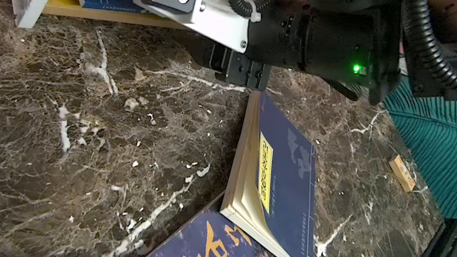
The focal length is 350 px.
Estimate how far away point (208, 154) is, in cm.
40.4
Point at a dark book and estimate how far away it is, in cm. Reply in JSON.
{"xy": [208, 252], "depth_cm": 32.9}
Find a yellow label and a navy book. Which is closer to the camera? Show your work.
Yellow label: pixel (265, 144), depth ≈ 43.2 cm
Navy book: pixel (268, 203), depth ≈ 37.7 cm
Depths: 37.7 < 43.2
Closer to the camera: navy book
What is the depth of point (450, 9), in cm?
22.2
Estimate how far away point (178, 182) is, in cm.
36.1
